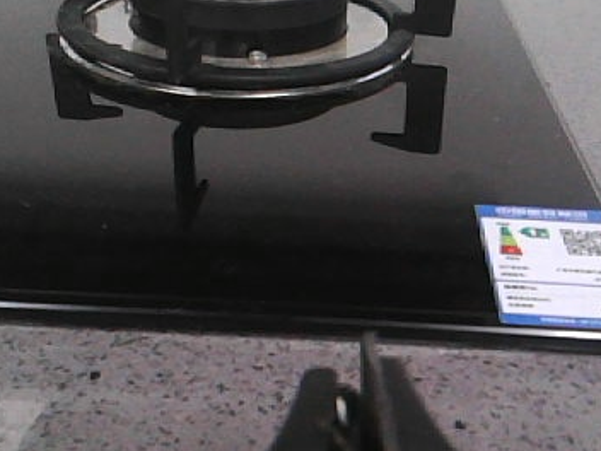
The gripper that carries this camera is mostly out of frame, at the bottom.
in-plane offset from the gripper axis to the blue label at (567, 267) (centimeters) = right: 6.5, down: 3.8
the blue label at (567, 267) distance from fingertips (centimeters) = 15.4
